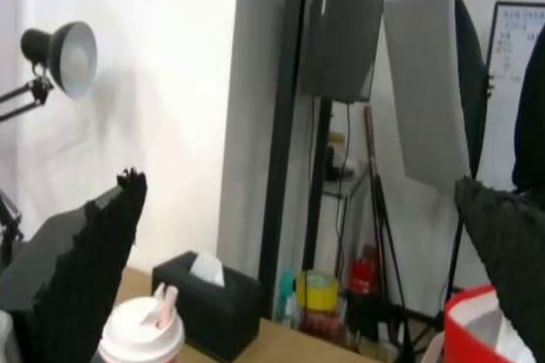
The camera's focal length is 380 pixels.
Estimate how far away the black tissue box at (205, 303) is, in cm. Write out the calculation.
Physical size ≈ 23.5 cm
Endpoints: (152, 274), (257, 331)
Size in pixels = √((257 − 152)² + (331 − 274)²) = 119 px
Depth = focal length × physical size / size in pixels = 380 × 23.5 / 119 = 75.0 cm
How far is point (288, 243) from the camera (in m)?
1.252
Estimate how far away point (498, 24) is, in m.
2.240
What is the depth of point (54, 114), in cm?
107.5
